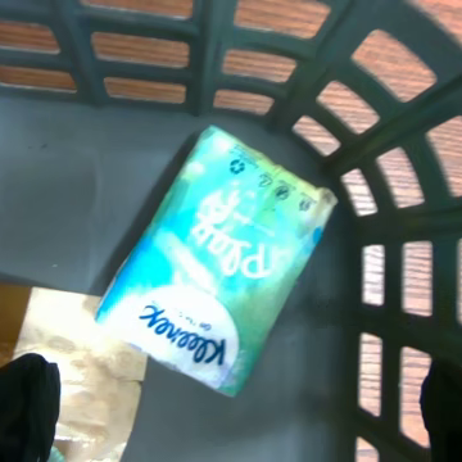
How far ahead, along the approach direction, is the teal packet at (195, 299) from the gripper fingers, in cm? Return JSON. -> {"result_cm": 3.9}
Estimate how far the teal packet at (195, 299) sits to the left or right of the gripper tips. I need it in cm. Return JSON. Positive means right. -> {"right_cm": -1.1}
